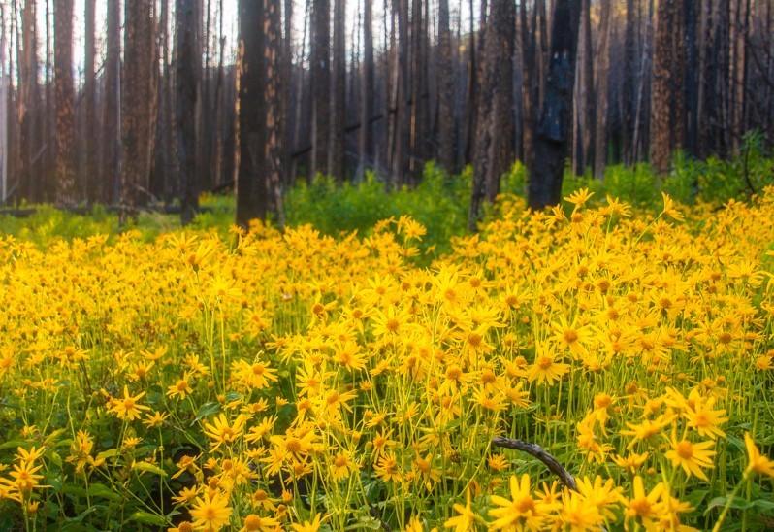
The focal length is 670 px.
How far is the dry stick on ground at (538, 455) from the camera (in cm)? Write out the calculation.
Edge pixels: (492, 439), (577, 487)
Actual span ≈ 24.1 cm
Apparent span = √((577 − 492)² + (487 − 439)²) = 98 px
Distance from the camera = focal length × actual span ÷ apparent span = 670 × 24.1 ÷ 98 = 164.8 cm
